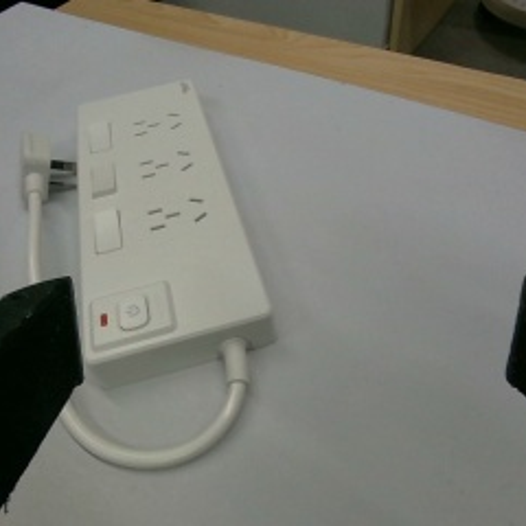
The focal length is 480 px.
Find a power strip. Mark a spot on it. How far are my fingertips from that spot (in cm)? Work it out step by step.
Where the fingertips would meet: pixel (288, 290), depth ≈ 11.2 cm
Power strip: pixel (172, 290), depth ≈ 22.4 cm
Forward = object depth - fingertip depth = 22.4 - 11.2 = 11.2 cm
Right of the fingertips ≈ -4.6 cm
Down from the fingertips ≈ 0.6 cm
Distance = √(forward² + right² + down²) = √(11.2² + (-4.6)² + 0.6²) = 12.1 cm
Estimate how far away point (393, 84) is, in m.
0.393
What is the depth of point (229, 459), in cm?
19.6
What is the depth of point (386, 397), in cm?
20.6
